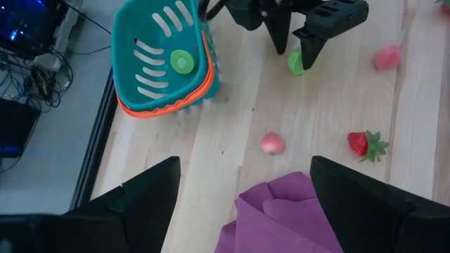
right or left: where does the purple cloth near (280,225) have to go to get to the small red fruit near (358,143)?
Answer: right
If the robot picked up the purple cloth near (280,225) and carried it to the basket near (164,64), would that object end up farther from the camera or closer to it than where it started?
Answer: farther
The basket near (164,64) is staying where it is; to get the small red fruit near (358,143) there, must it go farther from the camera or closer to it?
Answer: farther
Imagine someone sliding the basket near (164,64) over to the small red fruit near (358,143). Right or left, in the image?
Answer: right
